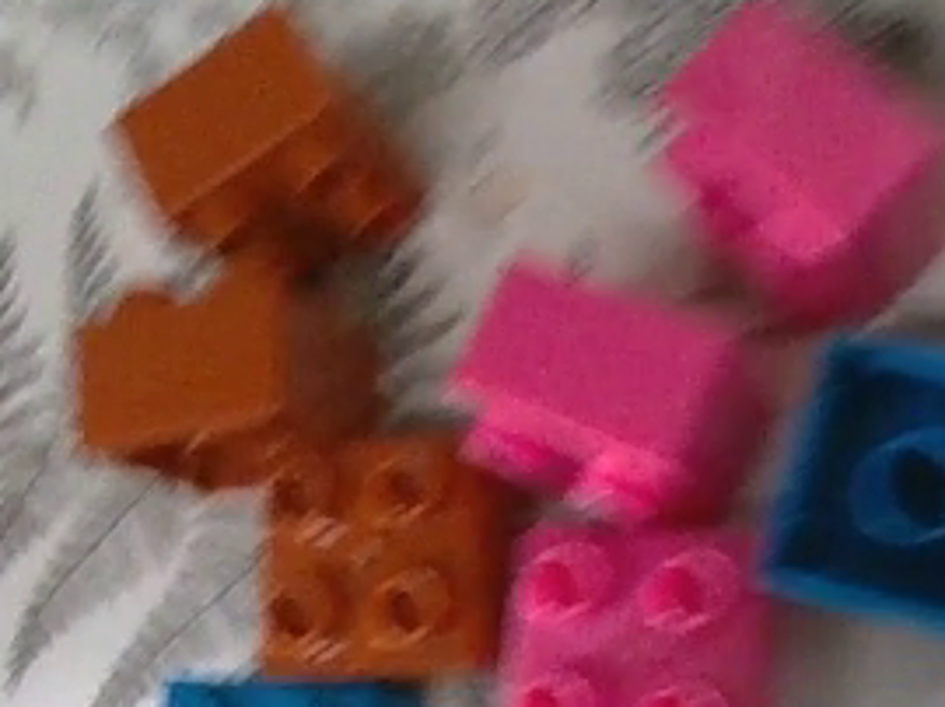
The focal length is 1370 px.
<question>How long is the bright pink plastic brick at (x=617, y=400), as best you can tell?</question>
<answer>Around 3.8 cm, longest side.</answer>
<question>Jaw opening for the bright pink plastic brick at (x=617, y=400)?</question>
<answer>That'd be about 2.6 cm.</answer>
<question>Does the orange lego at (x=246, y=145) measure less than 2 cm from side to side?</question>
<answer>no</answer>
